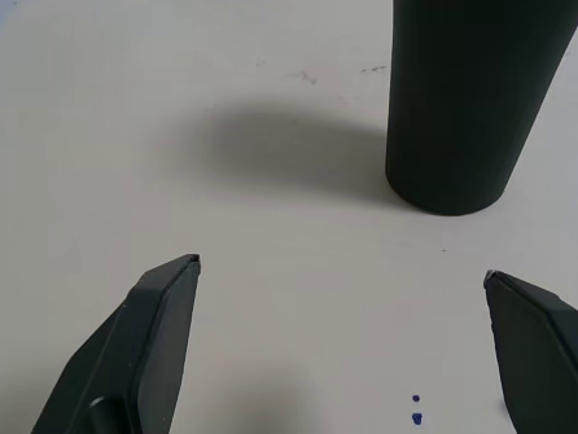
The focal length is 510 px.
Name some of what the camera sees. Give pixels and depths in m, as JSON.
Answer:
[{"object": "cup", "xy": [485, 73], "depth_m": 0.202}]

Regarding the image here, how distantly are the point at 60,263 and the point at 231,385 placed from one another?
109 millimetres

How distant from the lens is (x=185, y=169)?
0.30 meters

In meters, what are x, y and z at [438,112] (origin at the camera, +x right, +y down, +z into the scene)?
(0.063, -0.044, 0.218)

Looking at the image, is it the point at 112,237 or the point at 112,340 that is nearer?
the point at 112,340

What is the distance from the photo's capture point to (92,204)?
10.94 inches

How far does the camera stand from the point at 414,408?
18.8cm

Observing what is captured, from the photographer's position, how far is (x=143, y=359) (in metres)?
0.08

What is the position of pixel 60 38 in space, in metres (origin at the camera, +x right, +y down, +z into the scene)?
(-0.187, -0.146, 0.430)

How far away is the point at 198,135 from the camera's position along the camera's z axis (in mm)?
325

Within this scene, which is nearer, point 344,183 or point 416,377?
point 416,377

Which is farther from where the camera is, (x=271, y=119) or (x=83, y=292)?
(x=271, y=119)

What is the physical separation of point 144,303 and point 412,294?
15.6 cm

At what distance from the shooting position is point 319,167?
298mm

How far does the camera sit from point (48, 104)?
36.3 cm

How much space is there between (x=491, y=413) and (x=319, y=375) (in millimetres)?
66

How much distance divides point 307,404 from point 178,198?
13.7 cm

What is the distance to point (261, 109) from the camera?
0.34 meters
